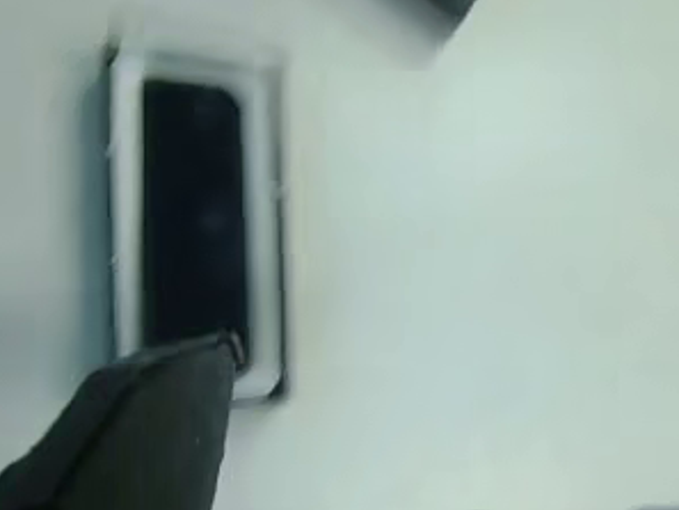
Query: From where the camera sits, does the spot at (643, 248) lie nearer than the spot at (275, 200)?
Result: No.
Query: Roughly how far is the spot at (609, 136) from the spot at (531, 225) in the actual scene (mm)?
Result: 71
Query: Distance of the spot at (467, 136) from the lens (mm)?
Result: 310
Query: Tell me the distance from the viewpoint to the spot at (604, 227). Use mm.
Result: 322
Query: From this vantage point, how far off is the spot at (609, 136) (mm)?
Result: 336
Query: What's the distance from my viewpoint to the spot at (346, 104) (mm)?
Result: 296
